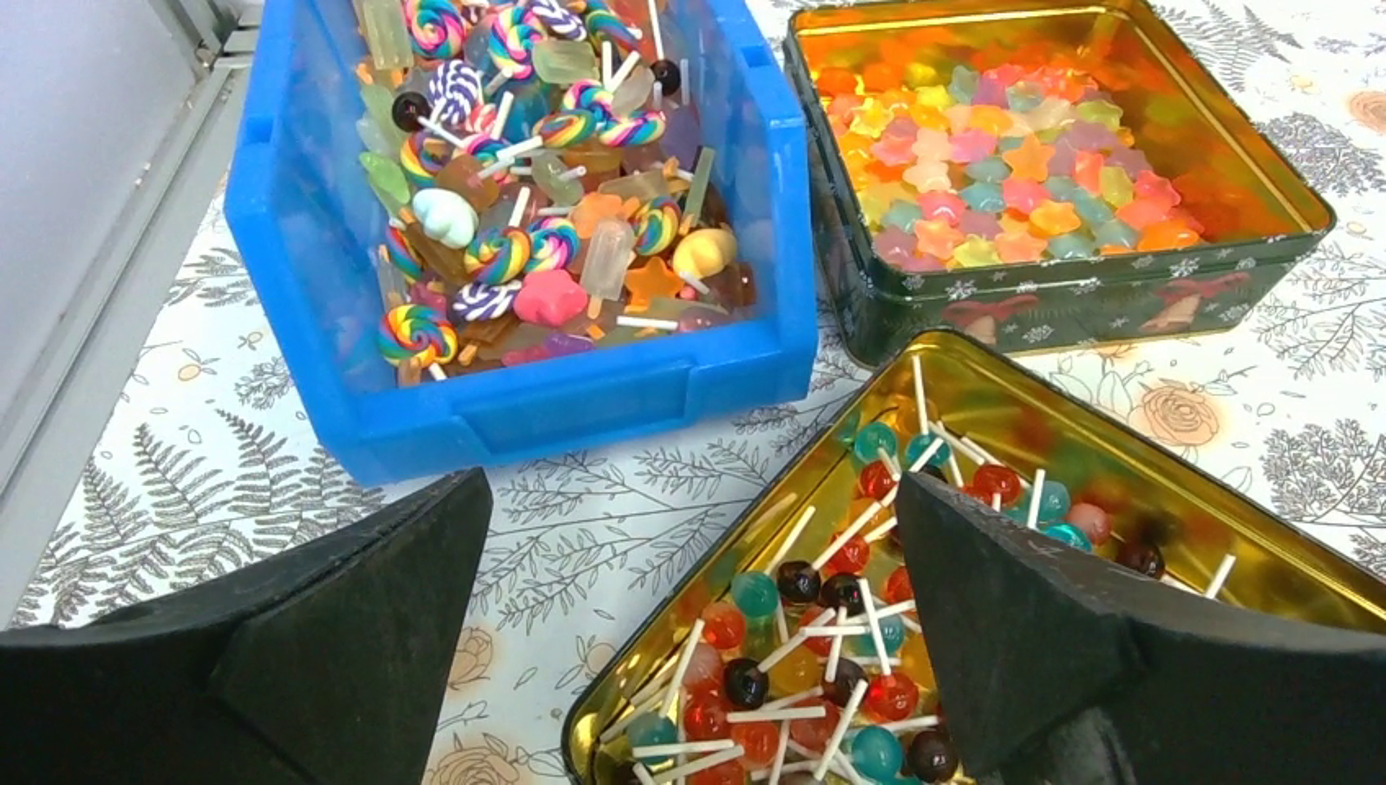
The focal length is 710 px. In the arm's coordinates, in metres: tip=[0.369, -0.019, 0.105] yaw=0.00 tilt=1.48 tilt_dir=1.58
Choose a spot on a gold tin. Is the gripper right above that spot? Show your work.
Gold tin: at (1037, 429)
Spot straight below the gripper: (691, 574)
Gap right in the picture ≈ 0.110 m
Gap up in the picture ≈ 0.050 m
Picture right, in the arm's axes = (cos(yaw), sin(yaw)) = (cos(0.00), sin(0.00)) = (1.000, 0.000)
Picture up, in the arm's axes = (-sin(yaw), cos(yaw)) = (0.000, 1.000)
Move = gap right × picture right + gap up × picture up = 0.110 × (1.000, 0.000) + 0.050 × (0.000, 1.000) = (0.110, 0.050) m
Goal = tip + move = (0.369, -0.019) + (0.110, 0.050) = (0.479, 0.031) m
Distance to move = √(0.110² + 0.050²) = 0.121 m
Lined up (within 0.02 m)? 0.121 ≥ 0.02, so no
